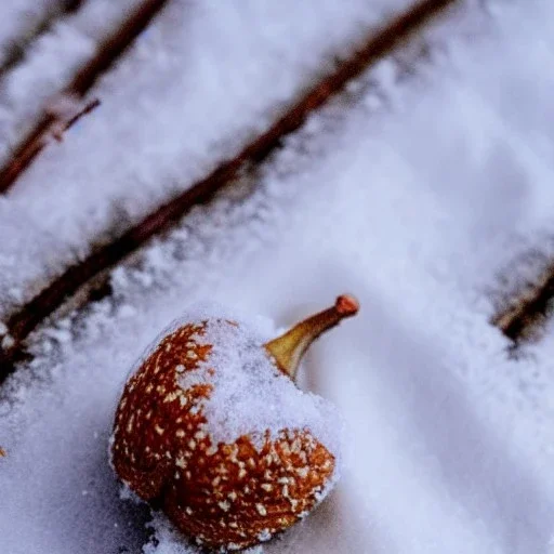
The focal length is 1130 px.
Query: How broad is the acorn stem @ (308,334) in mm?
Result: 4
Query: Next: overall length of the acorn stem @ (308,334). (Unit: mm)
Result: 18
